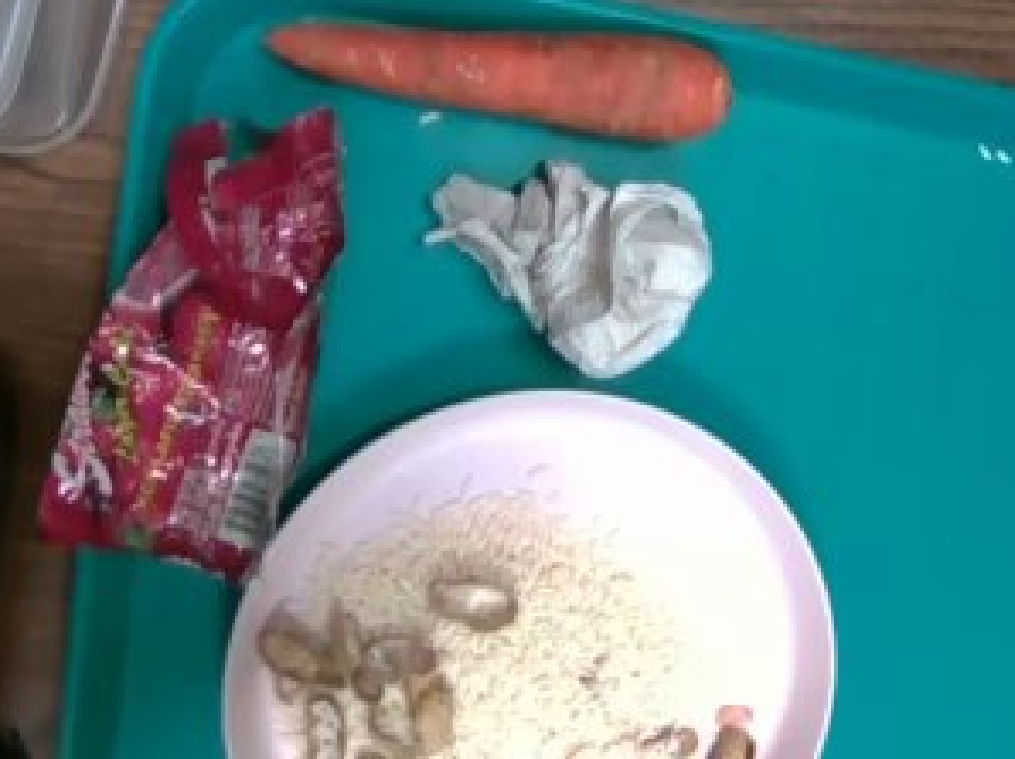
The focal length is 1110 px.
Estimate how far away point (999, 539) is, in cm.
37.7
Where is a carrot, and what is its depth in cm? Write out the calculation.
Position in the image: (638, 86)
Endpoints: (313, 74), (728, 90)
Size in pixels = sqrt((728 - 313)^2 + (90 - 74)^2) = 415 px
Actual size: about 11.5 cm
Distance = focal length * actual size / size in pixels = 1110 * 11.5 / 415 = 30.8 cm
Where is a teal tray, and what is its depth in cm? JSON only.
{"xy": [948, 209], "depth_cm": 35.7}
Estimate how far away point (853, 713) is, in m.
0.38
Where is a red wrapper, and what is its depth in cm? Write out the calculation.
Position in the image: (182, 437)
Endpoints: (148, 550), (267, 146)
Size in pixels = sqrt((267 - 148)^2 + (550 - 146)^2) = 421 px
Actual size: about 11.5 cm
Distance = focal length * actual size / size in pixels = 1110 * 11.5 / 421 = 30.3 cm
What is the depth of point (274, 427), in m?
0.30
